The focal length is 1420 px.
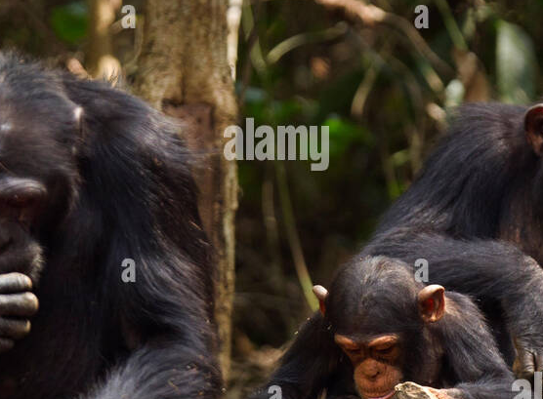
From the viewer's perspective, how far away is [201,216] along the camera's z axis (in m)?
7.20

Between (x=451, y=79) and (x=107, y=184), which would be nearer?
(x=107, y=184)

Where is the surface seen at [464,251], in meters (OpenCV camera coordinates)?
(0.97, 0.26, 7.11)

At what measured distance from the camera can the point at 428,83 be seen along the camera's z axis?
10615mm

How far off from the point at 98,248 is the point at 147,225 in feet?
0.83

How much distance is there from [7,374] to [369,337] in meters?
1.62

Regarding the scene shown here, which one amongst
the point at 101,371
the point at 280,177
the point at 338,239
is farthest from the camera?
the point at 338,239

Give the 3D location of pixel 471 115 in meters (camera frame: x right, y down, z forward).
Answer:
(1.10, -0.46, 7.81)

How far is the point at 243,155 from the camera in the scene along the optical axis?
10.1 meters

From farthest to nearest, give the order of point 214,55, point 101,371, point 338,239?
point 338,239
point 214,55
point 101,371

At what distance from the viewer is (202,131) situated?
723cm

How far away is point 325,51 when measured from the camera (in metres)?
12.8

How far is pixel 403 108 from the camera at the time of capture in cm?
1136

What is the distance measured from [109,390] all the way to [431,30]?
6052mm

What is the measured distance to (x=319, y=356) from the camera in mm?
6946

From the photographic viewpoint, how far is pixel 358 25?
11.6 meters

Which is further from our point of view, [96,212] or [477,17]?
[477,17]

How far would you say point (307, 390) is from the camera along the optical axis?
6.93 metres

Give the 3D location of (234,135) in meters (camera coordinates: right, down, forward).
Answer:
(-0.19, -0.33, 7.29)

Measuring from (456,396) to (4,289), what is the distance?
2051 millimetres

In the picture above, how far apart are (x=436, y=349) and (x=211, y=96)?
1.77 meters

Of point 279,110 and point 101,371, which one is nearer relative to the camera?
point 101,371

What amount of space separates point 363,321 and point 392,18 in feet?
13.5
